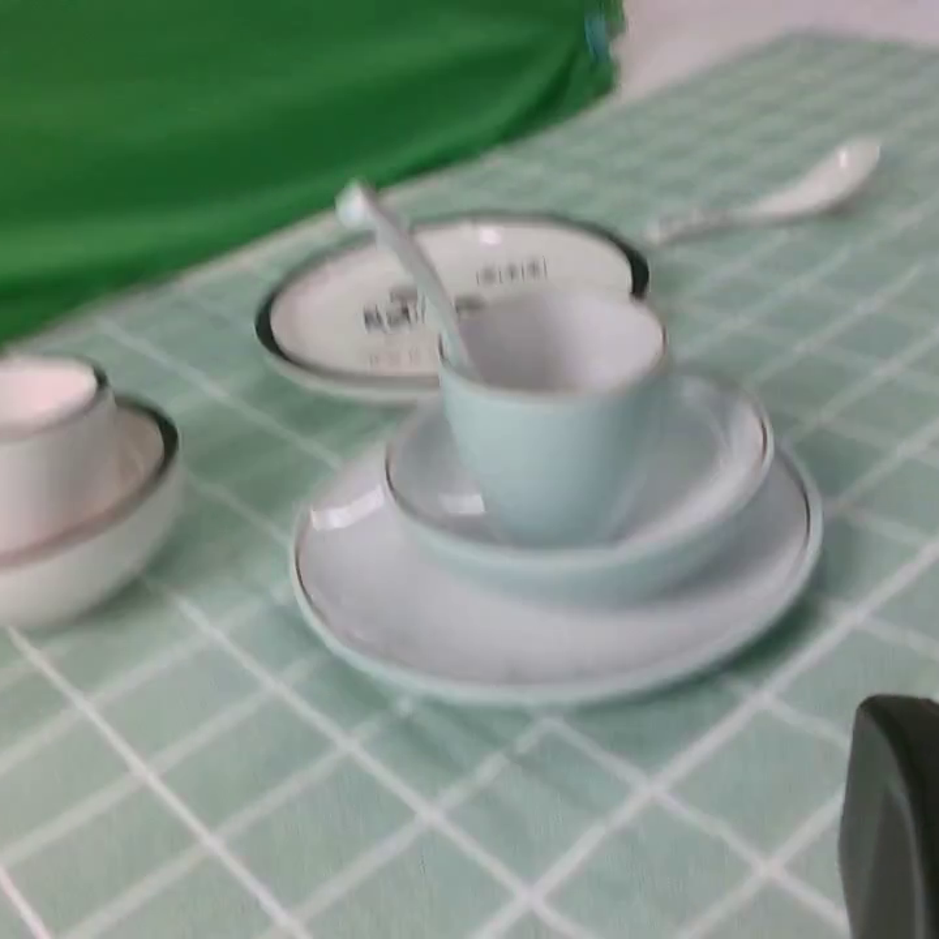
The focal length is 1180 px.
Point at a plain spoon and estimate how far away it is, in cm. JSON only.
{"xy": [836, 178], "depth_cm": 63.6}
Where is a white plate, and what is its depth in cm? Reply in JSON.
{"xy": [464, 643], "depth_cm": 37.2}
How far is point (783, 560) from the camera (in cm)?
37.6
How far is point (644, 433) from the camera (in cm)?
36.5
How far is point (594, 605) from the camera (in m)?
0.367
